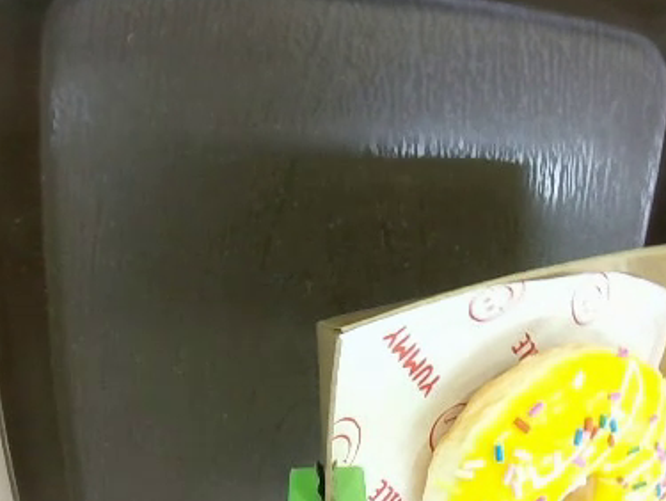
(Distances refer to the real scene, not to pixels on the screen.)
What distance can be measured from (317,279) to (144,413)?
0.099m

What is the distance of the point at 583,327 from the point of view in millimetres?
160

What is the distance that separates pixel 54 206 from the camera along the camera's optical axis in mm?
242

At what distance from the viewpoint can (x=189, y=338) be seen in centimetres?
26.2

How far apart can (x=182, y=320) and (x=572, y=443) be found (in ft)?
0.539

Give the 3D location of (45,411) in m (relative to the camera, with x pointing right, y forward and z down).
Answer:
(-0.128, 0.260, 0.070)

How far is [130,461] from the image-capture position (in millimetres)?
279

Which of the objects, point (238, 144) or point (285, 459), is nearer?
point (238, 144)

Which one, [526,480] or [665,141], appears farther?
[665,141]

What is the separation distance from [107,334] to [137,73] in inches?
4.30

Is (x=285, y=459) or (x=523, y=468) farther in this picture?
(x=285, y=459)

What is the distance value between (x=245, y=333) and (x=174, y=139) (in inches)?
3.31

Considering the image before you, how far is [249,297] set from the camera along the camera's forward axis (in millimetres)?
258

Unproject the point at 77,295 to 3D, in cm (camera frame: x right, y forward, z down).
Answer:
(-10.7, 25.4, 1.8)

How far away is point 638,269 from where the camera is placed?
0.163 m

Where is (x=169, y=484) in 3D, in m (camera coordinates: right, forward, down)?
(-0.078, 0.284, 0.110)

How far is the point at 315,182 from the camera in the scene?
0.246m

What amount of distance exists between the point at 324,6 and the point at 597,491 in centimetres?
18.7

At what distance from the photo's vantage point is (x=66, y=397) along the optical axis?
0.267m

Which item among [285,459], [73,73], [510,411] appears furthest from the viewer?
[285,459]

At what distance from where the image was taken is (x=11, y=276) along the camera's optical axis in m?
0.232

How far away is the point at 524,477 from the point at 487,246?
12.0 centimetres

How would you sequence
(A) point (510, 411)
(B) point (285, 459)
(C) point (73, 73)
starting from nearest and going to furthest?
(A) point (510, 411) < (C) point (73, 73) < (B) point (285, 459)
